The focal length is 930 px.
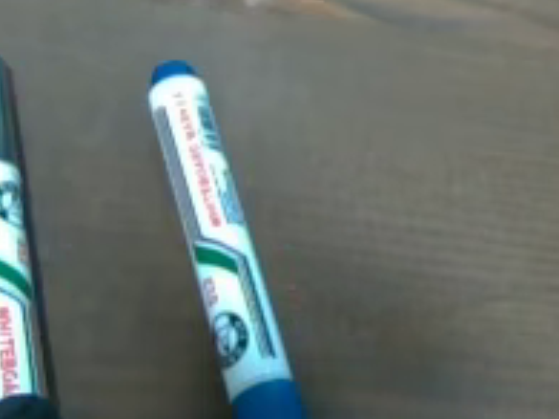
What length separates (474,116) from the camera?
0.947 ft

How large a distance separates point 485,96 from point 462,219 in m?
0.050

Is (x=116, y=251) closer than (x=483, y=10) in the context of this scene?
Yes

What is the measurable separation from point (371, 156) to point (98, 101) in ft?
0.256

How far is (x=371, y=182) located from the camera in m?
0.271

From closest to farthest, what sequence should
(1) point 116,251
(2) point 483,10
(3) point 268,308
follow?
(3) point 268,308 < (1) point 116,251 < (2) point 483,10

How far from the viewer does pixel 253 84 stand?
0.288 m

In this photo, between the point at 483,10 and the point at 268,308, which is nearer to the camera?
the point at 268,308

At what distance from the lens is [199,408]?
23.0 centimetres

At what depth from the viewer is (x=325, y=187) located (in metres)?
0.268

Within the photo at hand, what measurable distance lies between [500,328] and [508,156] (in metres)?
0.060

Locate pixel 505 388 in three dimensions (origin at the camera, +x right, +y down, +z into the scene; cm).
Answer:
(5.8, 4.6, 23.7)

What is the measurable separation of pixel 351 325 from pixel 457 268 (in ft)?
0.114

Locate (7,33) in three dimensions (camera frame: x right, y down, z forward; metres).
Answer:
(-0.077, -0.052, 0.291)

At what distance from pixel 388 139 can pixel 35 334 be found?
11.2 cm

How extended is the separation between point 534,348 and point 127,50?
148mm

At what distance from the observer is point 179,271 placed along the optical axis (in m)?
0.250

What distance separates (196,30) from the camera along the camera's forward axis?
0.980 ft

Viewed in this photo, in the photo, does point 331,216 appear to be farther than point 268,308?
Yes

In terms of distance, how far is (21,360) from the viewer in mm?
217

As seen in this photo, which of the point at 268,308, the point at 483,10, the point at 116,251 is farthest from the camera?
the point at 483,10

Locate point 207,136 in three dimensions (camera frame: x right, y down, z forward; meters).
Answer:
(-0.018, -0.020, 0.256)

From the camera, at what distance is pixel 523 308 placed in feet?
0.823
